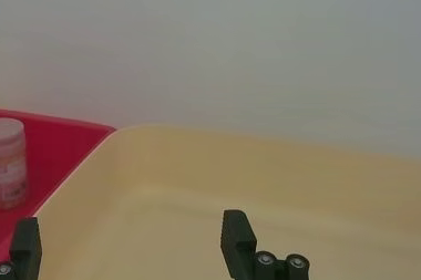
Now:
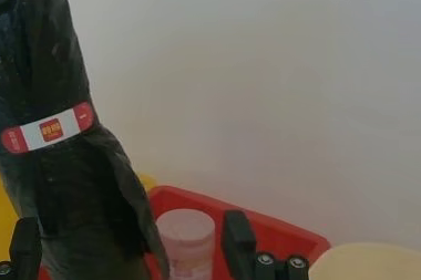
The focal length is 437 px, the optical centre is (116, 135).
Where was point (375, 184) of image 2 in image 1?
[150, 84]
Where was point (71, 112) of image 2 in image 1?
moved
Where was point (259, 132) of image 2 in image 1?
[60, 51]
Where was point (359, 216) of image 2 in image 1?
[142, 112]
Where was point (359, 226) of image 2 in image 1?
[143, 121]
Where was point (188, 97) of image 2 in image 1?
out of view
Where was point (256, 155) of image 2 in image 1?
[59, 73]
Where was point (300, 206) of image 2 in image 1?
[99, 112]
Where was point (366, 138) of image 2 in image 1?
[140, 47]
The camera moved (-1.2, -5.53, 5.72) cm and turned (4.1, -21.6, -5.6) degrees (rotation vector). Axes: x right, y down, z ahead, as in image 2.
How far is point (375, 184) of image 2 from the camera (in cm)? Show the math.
Same point in image 1: (150, 84)
Lens distortion: small
Corrected for the turn = (150, 84) rotated by (-4.1, 21.6, 5.6) degrees = (333, 125)
Shift in y = 125 - 184 = -59 px
Pixels from centre = 125 - 135 = -10 px
Depth = (focal length * move down - pixels from centre * move ahead) / shift = (437 * (-5.53) - (-10) * 5.72) / (-59) = (-2416.61 - (-57.2)) / (-59) = -2359.41 / (-59) = 40.0 cm
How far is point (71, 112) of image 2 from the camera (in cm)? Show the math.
Same point in image 1: it moved, so can't triangulate
Estimated depth ≈ 17.2 cm
